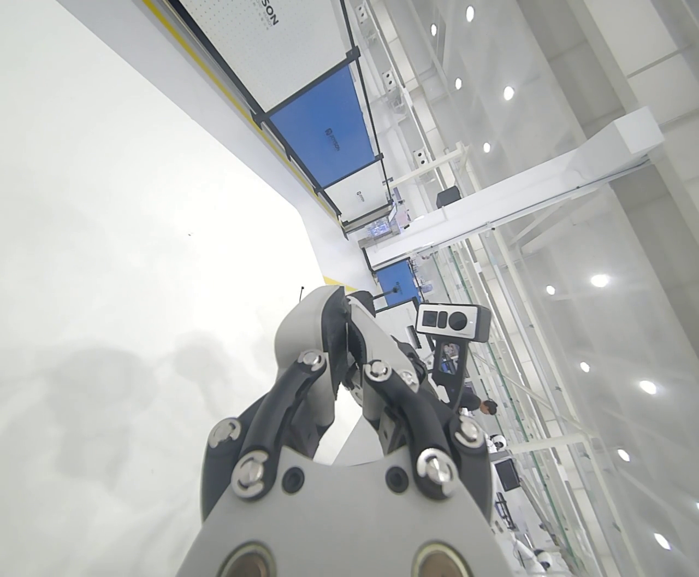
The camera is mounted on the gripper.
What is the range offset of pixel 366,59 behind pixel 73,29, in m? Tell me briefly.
That's about 3.43 m.
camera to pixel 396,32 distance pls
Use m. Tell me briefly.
Maybe 3.96 m.
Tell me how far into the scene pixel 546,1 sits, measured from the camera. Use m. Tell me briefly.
2.51 m, roughly.
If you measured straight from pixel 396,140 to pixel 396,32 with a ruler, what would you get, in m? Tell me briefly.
Somewhere around 1.72 m.
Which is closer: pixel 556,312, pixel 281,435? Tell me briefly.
That's pixel 281,435.
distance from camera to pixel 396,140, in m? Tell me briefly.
About 4.00 m from the camera.
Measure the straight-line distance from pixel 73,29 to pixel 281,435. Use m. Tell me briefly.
Best guess: 0.40 m.
